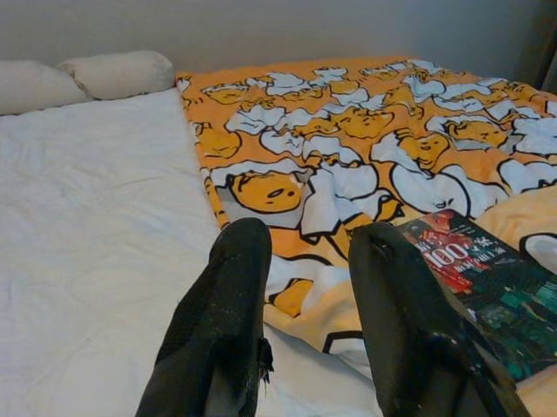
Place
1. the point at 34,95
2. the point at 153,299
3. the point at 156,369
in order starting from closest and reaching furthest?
the point at 156,369 → the point at 153,299 → the point at 34,95

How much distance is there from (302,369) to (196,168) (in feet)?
1.414

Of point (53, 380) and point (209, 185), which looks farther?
point (209, 185)

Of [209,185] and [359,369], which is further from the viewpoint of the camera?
[209,185]

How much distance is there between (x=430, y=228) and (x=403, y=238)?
0.385 meters

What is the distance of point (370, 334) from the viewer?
3.45 inches

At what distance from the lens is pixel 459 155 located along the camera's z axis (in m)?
0.621

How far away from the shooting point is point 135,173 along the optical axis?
2.142ft

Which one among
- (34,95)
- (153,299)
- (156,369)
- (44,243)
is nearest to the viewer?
(156,369)

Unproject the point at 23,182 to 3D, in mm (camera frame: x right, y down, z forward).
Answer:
(-453, -52, 640)

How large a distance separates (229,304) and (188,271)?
1.272 feet

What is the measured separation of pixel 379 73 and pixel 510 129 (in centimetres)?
49.2

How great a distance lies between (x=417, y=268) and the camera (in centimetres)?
7.2

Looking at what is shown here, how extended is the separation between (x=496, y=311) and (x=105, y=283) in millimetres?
415

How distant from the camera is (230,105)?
35.47 inches

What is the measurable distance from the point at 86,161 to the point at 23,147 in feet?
0.614

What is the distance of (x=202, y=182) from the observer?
60.8cm

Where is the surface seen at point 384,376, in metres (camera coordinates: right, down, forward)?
(0.022, 0.035, 0.077)

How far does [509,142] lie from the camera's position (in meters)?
0.667

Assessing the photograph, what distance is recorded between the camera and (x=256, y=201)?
534 millimetres

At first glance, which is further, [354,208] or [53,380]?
[354,208]

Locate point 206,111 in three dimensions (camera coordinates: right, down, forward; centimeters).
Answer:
(-17.6, -24.2, 87.3)

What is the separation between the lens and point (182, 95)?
0.965 meters
